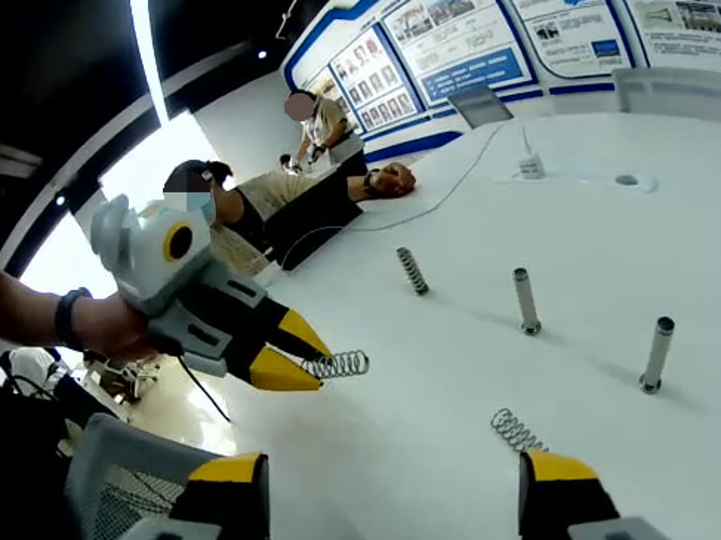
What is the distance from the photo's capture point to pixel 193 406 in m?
1.995

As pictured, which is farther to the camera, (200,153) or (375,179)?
(200,153)

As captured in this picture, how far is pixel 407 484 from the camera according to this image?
166mm

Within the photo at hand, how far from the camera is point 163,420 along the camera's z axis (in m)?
2.062

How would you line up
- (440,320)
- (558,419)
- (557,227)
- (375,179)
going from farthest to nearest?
1. (375,179)
2. (557,227)
3. (440,320)
4. (558,419)

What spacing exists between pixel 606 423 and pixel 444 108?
2.907 meters

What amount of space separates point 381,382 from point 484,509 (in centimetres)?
14.7

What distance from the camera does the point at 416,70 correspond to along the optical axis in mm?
2405

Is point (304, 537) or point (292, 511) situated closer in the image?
point (304, 537)

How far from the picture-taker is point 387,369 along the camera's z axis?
27.1 centimetres

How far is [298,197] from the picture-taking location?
616 mm

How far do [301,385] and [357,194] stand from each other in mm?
693

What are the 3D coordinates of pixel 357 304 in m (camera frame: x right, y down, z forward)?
(-0.004, 0.043, 0.395)

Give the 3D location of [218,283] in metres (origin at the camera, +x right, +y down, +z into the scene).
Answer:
(-0.109, 0.007, 0.222)

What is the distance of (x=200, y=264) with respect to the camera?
0.216 meters

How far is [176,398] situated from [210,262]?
2.770 meters

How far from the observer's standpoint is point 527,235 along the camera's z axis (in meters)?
0.331

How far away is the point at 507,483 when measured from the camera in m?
0.134

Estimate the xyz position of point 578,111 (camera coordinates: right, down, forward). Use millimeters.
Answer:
(1402, -1145, 1530)

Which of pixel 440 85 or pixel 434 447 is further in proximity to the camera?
pixel 440 85

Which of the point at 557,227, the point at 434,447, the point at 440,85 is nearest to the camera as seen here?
the point at 434,447

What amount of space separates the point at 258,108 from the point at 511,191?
4.757 metres

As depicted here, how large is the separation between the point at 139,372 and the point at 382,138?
4.239 m
